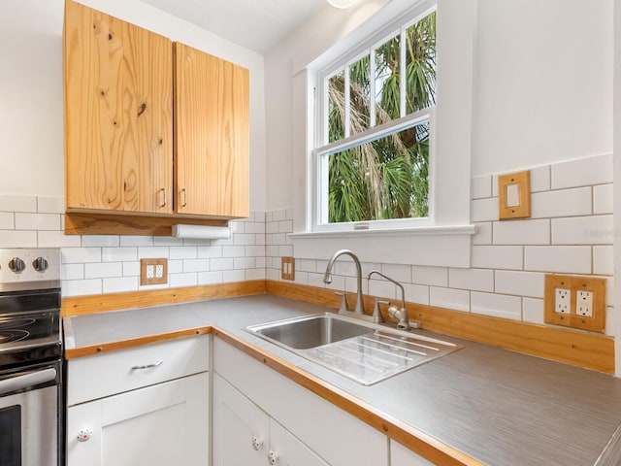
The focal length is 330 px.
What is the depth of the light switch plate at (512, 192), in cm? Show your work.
Edges: (513, 172), (514, 219)
Physical size ≈ 14.3 cm
Size in pixels = √((514 - 513)² + (219 - 172)²) = 47 px
Distance = focal length × physical size / size in pixels = 330 × 14.3 / 47 = 100.4 cm
